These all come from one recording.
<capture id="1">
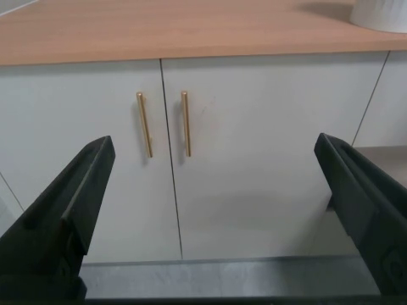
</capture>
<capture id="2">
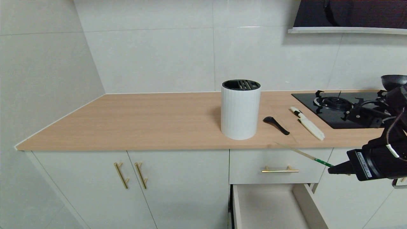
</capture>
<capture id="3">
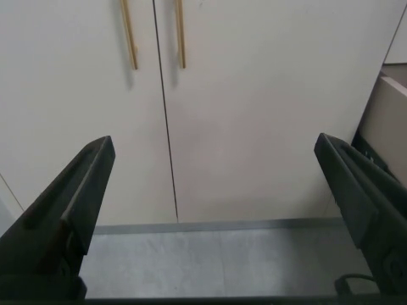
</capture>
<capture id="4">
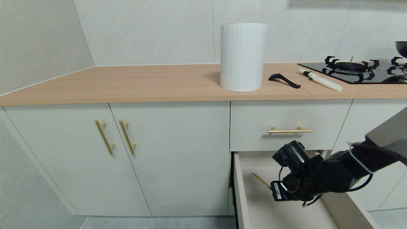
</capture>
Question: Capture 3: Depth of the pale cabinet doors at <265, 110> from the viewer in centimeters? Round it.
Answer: approximately 55 cm

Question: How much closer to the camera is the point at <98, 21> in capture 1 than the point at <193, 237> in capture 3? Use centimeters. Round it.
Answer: 20 cm

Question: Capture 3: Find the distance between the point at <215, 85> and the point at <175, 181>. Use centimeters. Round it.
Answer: approximately 25 cm

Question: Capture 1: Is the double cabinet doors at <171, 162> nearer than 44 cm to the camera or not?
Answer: no

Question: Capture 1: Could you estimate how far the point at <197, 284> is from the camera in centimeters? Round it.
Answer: approximately 90 cm

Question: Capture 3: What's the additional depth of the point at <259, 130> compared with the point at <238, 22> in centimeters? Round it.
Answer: approximately 14 cm

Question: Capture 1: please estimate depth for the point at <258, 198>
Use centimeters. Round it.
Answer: approximately 70 cm

